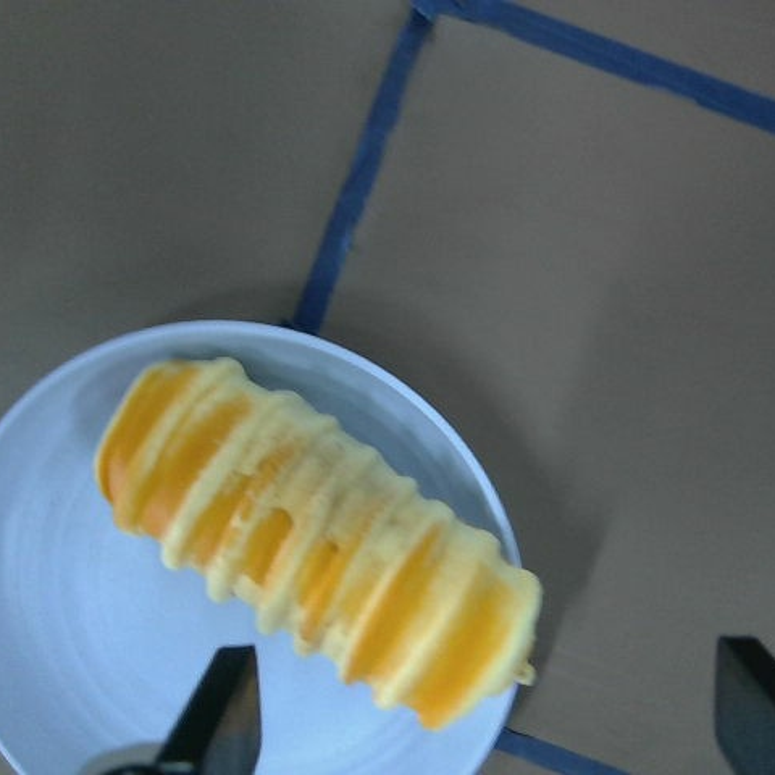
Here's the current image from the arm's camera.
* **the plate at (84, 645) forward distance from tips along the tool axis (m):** 0.112
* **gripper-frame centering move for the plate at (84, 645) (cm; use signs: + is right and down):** (-14.0, 4.9)
